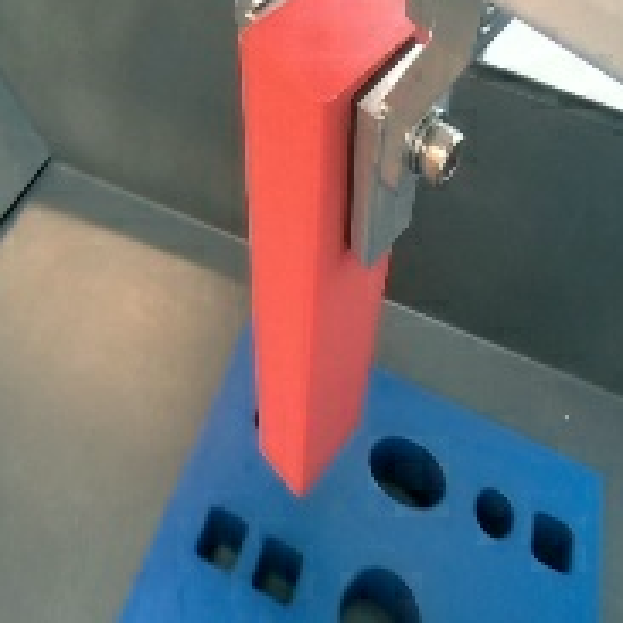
Estimate depth: the surface at (114,154). In mm, please. A rough figure will do. Digits only.
=> 451
Tell me the distance between the surface at (311,617) and the surface at (114,154). In mm, please. A rough figure will do. Digits only.
=> 330
Report the depth value at the surface at (611,468). In mm, please. A rough figure will do. Digits only.
=> 380
How much distance separates the camera from the surface at (594,49), in mm? A rough figure will do. Digits only.
=> 68
Estimate the camera's range to the surface at (546,434). In mm, please. A rough figure will do. Digits only.
=> 388
For this image, determine the depth of the surface at (45,8). In mm, please. A rough figure will do. Digits only.
=> 398
